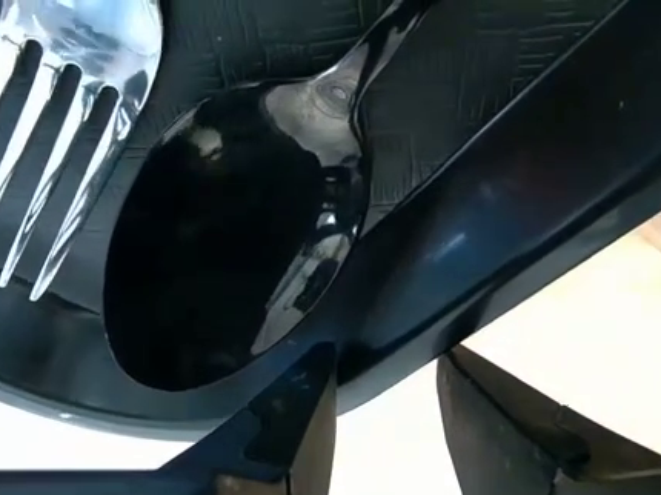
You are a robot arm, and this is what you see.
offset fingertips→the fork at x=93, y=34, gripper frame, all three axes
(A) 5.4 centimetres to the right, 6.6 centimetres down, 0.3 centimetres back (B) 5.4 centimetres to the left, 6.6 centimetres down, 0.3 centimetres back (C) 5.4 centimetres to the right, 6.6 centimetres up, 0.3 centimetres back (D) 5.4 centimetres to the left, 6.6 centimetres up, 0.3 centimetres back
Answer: D
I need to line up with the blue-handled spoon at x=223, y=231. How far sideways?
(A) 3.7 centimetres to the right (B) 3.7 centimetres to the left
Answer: B
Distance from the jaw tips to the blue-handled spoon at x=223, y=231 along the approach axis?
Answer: 0.8 centimetres.
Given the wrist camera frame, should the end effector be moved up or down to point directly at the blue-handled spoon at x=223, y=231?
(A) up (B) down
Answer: A
